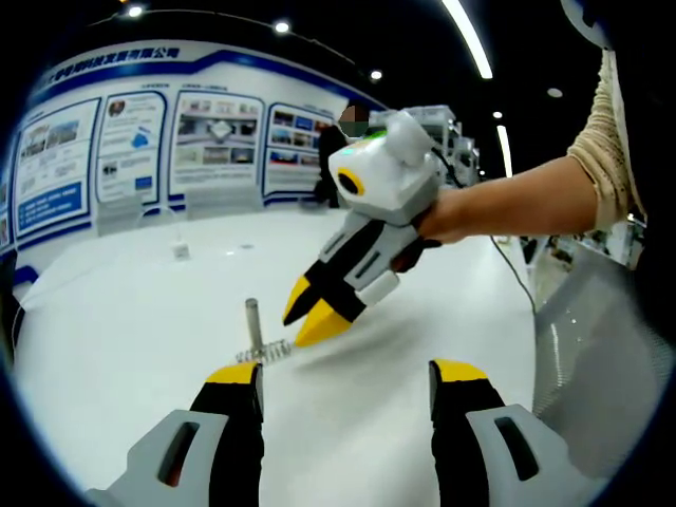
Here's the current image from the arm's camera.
Depth to pixel [300, 383], please.
(a) 61cm
(b) 32cm
(c) 17cm
(c)
pixel [445, 371] further than 20cm from cam
(a) No
(b) Yes
(a)
What is the depth value of pixel [245, 263]?
(a) 20cm
(b) 41cm
(c) 10cm
(d) 5cm
(b)
